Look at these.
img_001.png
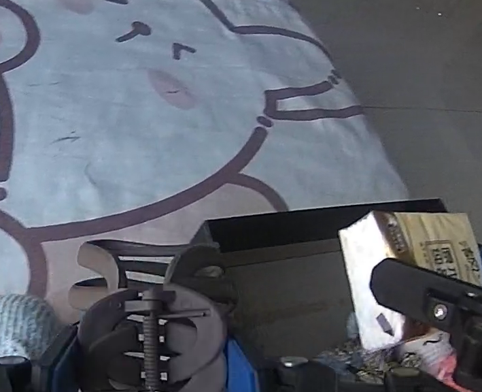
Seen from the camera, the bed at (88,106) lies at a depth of three hundred seventy-three millimetres.
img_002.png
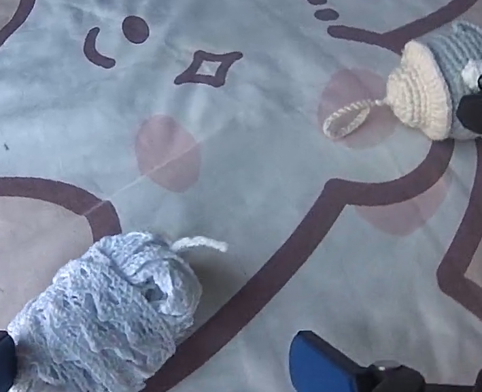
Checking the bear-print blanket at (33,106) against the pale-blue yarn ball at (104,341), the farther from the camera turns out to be the bear-print blanket.
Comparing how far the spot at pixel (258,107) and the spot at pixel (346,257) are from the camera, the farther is the spot at pixel (258,107).
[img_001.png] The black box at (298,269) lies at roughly three hundred fifty-eight millimetres from the camera.
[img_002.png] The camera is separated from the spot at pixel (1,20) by two hundred eighty millimetres.
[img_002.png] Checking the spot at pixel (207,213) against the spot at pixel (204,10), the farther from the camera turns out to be the spot at pixel (204,10).
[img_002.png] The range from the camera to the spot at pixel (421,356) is one hundred seventy-nine millimetres.
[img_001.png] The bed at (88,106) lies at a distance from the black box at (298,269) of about one hundred ninety-nine millimetres.
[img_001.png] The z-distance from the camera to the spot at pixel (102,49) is four hundred fourteen millimetres.
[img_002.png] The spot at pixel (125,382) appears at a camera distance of one hundred forty millimetres.
